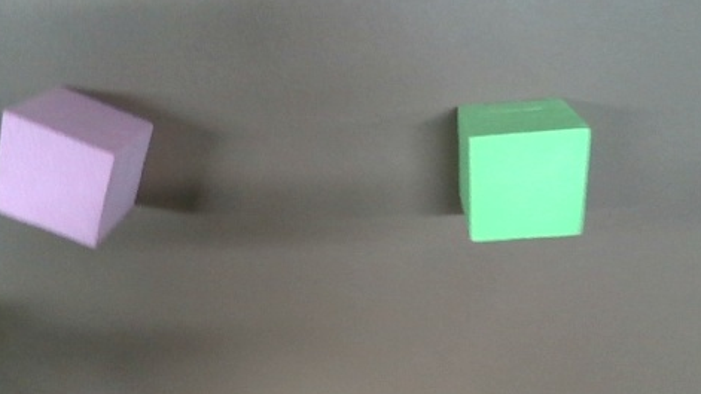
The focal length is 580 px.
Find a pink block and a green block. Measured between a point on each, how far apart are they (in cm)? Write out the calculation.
Pink block: at (73, 152), depth ~ 30.0 cm
Green block: at (523, 150), depth ~ 29.1 cm
Gap across the image ~ 23.3 cm
Depth gap = 30.0 - 29.1 = 0.9 cm
Total distance = sqrt(gap across the image**2 + depth gap**2) = sqrt(23.3**2 + 0.9**2) = 23.3 cm
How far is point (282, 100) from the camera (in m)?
0.34
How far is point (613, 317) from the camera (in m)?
0.40
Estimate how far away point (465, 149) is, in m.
0.32
